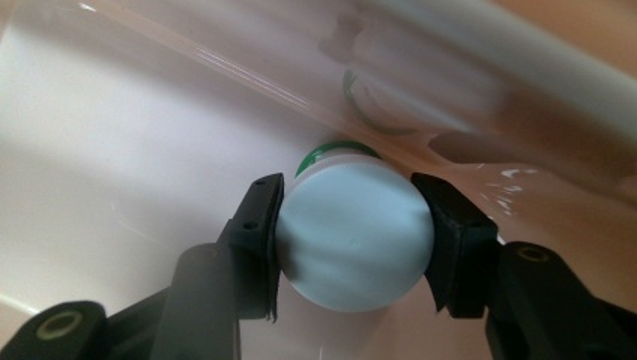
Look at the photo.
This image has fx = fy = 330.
distance camera the spot at pixel [483, 186]
(in centimetres) Digits only.
=> 15.1
how far away is the spot at pixel [498, 116] from the camera in this shot
(in centimetres) Digits only.
=> 14.4
depth of the spot at pixel [57, 32]
(in centimetres) Digits only.
=> 13.7
What is the distance between the camera and the spot at pixel [54, 284], in centimetres? Digits only.
=> 15.4
What's the z-distance of the spot at pixel [458, 36] from the camera, in centimetres? Digits only.
=> 13.7
